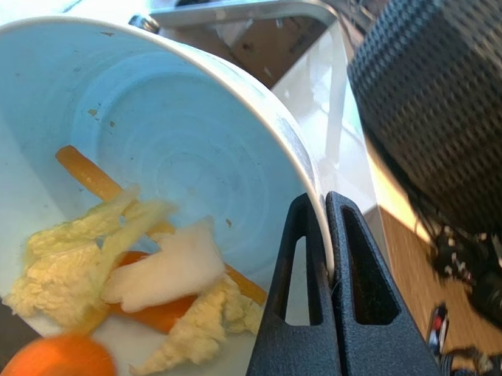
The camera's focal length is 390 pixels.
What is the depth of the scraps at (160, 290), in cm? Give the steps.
Real size ~ 8.4 cm
Edge pixels: (44, 229), (240, 332)
Size in pixels = sqrt((240 - 44)**2 + (332 - 229)**2) = 221 px
Depth = focal length * real size / size in pixels = 390 * 8.4 / 221 = 14.8 cm
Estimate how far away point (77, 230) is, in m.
0.145
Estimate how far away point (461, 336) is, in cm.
37.6
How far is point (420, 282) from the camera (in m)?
0.376
